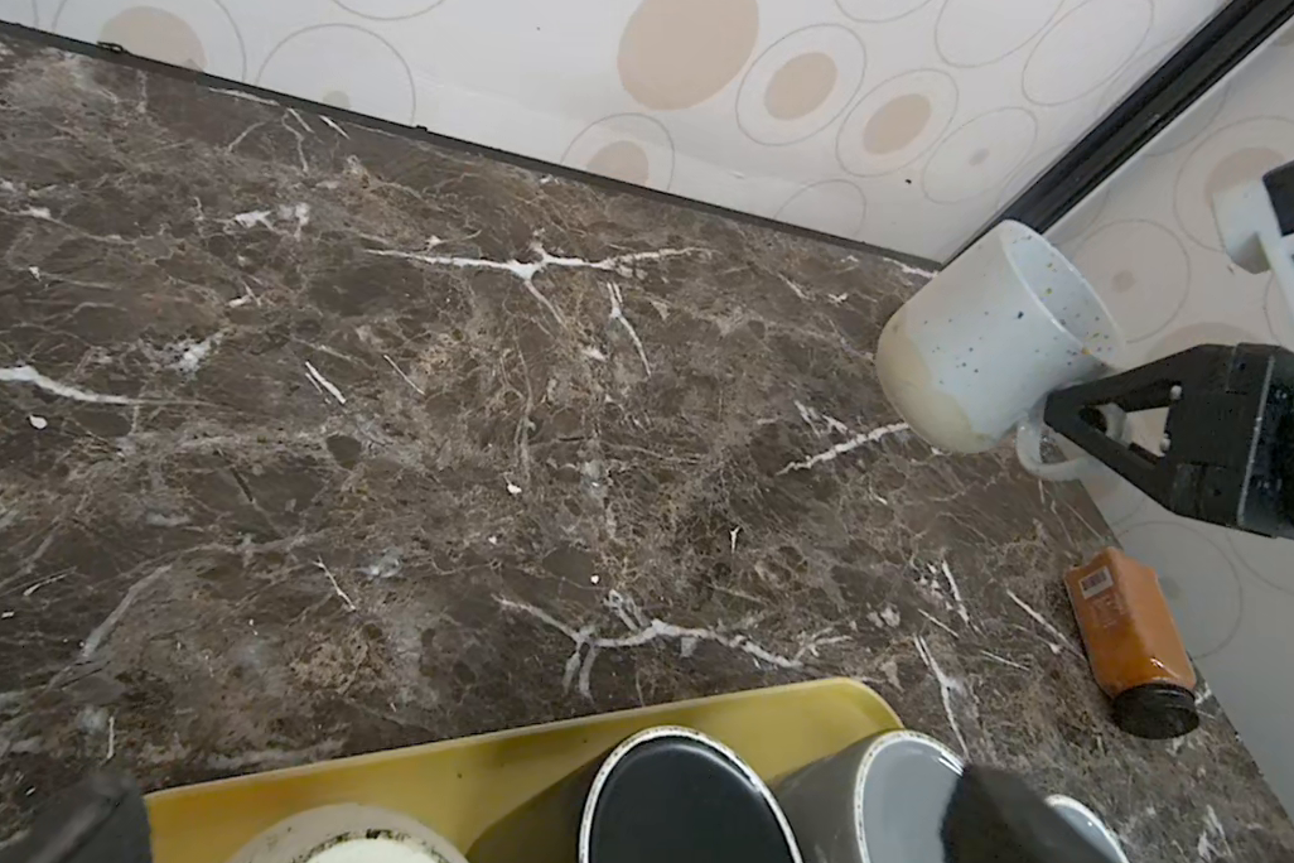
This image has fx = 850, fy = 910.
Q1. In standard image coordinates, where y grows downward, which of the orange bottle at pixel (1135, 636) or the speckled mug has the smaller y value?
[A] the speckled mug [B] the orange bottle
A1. [A] the speckled mug

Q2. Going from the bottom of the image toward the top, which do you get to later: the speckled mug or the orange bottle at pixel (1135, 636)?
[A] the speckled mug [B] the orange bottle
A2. [A] the speckled mug

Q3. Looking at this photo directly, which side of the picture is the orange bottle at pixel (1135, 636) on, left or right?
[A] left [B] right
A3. [B] right

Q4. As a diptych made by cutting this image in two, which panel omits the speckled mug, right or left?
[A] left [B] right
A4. [A] left

